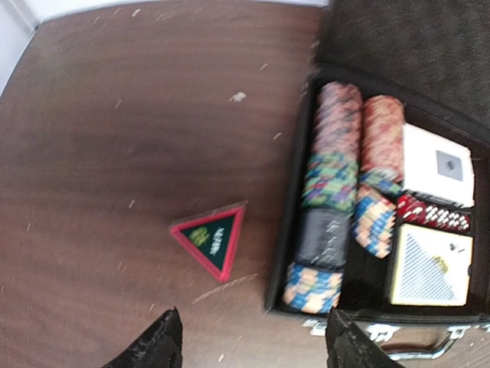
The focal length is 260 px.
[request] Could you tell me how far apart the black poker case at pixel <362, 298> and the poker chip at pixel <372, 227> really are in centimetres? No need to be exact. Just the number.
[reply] 6
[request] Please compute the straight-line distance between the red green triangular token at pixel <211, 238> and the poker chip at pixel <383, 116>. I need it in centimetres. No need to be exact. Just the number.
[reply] 18
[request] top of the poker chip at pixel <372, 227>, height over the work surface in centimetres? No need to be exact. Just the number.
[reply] 4
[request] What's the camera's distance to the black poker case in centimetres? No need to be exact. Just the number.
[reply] 18
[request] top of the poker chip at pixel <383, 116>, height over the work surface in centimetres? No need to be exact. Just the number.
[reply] 5
